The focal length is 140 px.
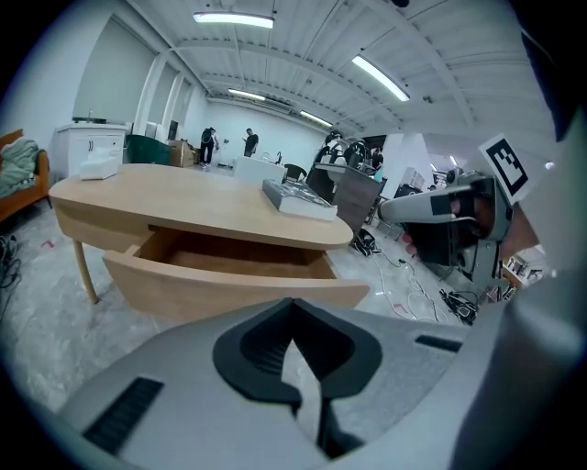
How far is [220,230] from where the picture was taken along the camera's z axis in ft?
0.64

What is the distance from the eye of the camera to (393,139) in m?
2.95

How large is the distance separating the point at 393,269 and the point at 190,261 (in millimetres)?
1765

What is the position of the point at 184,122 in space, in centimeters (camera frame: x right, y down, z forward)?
(-330.0, -335.0, 291.6)

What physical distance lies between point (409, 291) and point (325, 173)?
1640mm

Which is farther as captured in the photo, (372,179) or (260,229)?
(372,179)

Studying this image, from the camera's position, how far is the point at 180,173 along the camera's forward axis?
0.42 metres

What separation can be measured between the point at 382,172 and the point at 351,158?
38.1 centimetres

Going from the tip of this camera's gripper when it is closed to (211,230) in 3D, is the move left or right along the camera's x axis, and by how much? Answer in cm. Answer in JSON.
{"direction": "left", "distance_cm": 12.9}

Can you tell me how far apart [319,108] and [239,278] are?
205.12 inches

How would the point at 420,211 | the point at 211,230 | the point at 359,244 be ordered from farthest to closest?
the point at 359,244, the point at 211,230, the point at 420,211

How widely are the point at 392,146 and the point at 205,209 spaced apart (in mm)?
4711

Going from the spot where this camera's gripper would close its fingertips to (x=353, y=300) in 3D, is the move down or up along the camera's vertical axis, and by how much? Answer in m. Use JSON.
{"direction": "down", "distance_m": 0.075}

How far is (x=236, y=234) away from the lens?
203 mm

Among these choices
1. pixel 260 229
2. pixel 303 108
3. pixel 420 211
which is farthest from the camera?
pixel 303 108

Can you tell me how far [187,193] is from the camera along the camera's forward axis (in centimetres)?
27.0

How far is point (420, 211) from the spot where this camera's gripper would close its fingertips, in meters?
0.14

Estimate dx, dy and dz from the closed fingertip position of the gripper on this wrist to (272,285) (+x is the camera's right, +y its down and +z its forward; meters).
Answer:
(-0.031, 0.009, 0.045)

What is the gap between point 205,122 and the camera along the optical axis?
3.74 m

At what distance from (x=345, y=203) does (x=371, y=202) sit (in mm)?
314

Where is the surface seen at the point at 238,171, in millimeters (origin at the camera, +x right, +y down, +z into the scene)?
(-796, -900, 1891)

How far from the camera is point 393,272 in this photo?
1264mm

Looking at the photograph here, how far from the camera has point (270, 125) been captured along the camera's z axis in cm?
426.3

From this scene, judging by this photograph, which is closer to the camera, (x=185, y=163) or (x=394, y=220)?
(x=394, y=220)

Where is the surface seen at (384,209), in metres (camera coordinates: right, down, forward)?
(0.106, -0.025, 0.141)

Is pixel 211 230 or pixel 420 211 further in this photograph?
pixel 211 230

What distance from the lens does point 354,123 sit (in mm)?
3763
